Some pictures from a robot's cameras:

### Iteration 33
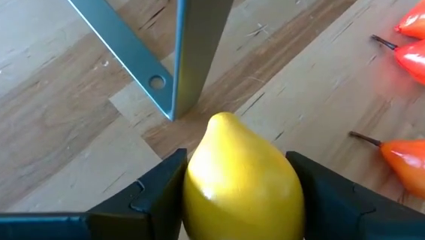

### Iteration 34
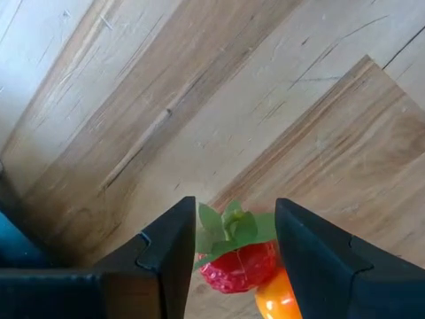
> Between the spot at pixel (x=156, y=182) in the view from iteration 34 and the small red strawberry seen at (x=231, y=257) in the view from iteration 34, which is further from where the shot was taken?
the spot at pixel (x=156, y=182) in the view from iteration 34
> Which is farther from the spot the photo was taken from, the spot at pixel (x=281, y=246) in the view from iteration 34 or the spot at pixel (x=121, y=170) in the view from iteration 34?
the spot at pixel (x=121, y=170) in the view from iteration 34

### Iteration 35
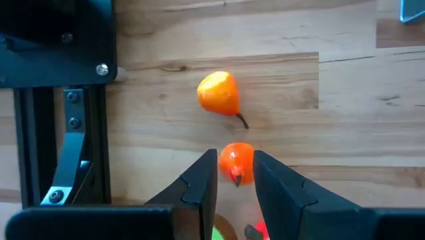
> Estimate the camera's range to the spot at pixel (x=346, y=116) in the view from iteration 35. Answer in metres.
approximately 0.164 m

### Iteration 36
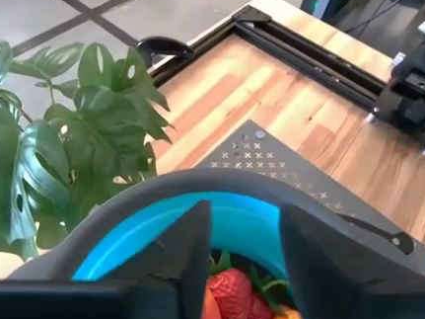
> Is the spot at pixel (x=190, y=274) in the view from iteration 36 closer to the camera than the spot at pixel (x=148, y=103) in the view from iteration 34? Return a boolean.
true
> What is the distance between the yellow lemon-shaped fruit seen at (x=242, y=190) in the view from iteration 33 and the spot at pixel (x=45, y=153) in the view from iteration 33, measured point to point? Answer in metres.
approximately 0.085 m
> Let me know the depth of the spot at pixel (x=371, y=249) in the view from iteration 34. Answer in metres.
approximately 0.066 m
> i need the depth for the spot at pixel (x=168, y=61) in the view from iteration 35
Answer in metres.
approximately 0.183 m
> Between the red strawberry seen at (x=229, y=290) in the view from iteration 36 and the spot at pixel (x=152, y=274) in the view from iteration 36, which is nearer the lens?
the spot at pixel (x=152, y=274) in the view from iteration 36
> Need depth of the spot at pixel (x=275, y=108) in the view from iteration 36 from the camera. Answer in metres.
approximately 0.553 m
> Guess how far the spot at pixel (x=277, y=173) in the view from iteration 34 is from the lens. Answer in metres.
approximately 0.124 m
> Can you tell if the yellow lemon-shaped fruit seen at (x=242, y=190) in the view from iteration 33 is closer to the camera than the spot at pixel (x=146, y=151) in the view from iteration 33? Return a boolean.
true
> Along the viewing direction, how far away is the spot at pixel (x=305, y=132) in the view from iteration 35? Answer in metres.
approximately 0.169 m
